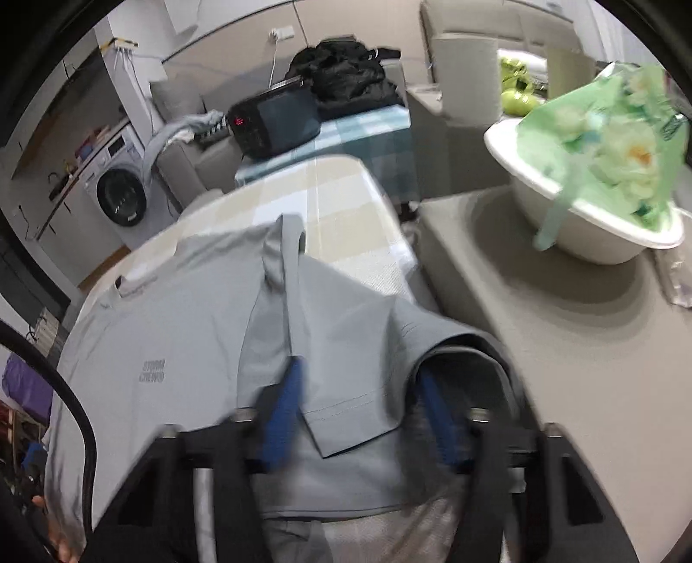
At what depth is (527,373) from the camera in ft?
0.315

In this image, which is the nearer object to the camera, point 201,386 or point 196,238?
point 201,386

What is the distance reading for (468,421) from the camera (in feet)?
0.231

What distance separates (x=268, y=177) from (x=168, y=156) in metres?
1.377

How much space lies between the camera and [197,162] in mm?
1254

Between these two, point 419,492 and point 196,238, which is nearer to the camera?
point 419,492

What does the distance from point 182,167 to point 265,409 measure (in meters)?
1.748

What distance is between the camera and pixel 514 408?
9.2cm

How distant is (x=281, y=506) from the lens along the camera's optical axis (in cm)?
11.1

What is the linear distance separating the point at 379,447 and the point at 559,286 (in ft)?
0.435

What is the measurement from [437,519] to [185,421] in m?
0.198

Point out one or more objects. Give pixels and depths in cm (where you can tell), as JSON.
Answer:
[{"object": "grey ledge", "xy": [540, 346], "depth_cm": 10.1}, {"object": "white bowl", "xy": [575, 225]}]

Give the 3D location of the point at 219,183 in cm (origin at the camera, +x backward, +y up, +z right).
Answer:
(-135.8, 70.0, -84.4)

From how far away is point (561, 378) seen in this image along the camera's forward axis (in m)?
0.089

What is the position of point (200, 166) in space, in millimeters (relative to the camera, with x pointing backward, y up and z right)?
(-1259, 798, -945)

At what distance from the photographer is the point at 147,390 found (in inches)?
7.66

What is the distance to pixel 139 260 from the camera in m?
0.378

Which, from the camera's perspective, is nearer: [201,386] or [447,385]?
[447,385]
